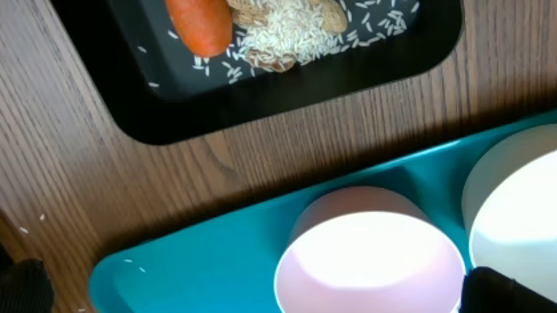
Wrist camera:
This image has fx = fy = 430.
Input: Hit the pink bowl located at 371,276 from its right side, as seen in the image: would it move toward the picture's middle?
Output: yes
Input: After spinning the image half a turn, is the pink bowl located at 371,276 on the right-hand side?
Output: no
